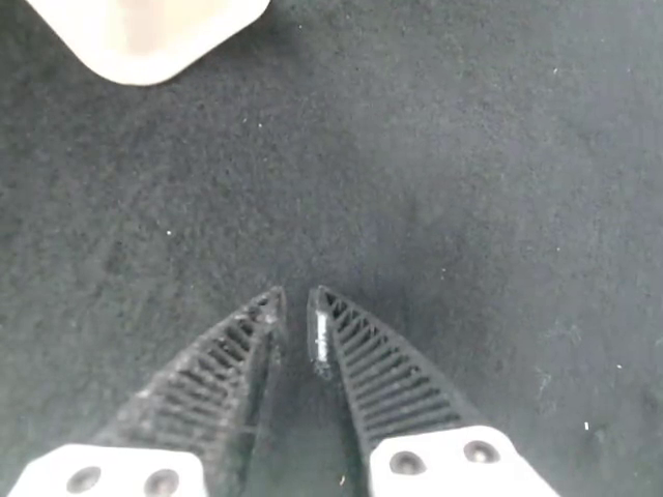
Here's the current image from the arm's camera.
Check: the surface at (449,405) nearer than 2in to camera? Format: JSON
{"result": false}
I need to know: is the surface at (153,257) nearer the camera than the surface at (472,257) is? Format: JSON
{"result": true}
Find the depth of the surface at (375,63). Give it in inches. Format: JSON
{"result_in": 7.1}
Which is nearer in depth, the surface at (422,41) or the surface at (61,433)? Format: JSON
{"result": "surface at (61,433)"}
